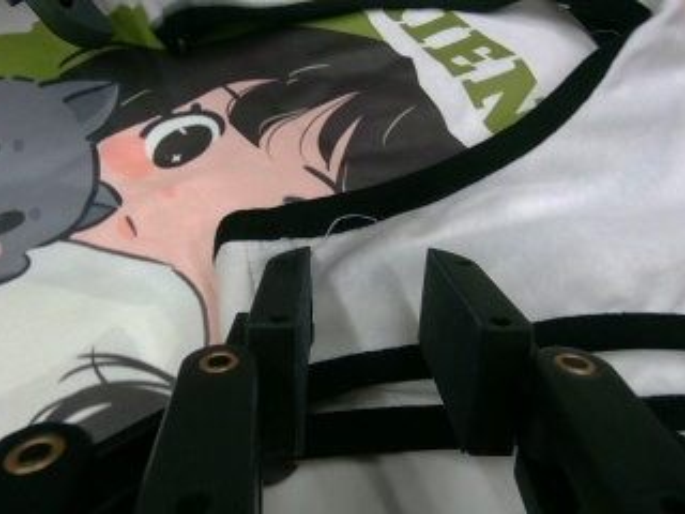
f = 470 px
In camera coordinates, the spot at column 379, row 86 has a depth of 15.0cm.
The straight-line distance between the spot at column 266, row 418 and the spot at column 215, row 73 is 11.5cm.
In camera coordinates, the spot at column 330, row 191 has a depth of 12.8cm.
Weighing the spot at column 369, row 378 against the spot at column 215, row 73 for camera distance, the nearer is the spot at column 369, row 378.
The camera is separated from the spot at column 129, row 335 by 10.5cm.
The spot at column 129, row 335 and the spot at column 379, row 86 sit about 10.5cm from each other.
distance from the spot at column 369, row 378 to the spot at column 330, row 191 is roughly 5.8cm
For the spot at column 266, row 418 versus the spot at column 339, row 195, closer to the camera is the spot at column 266, row 418.
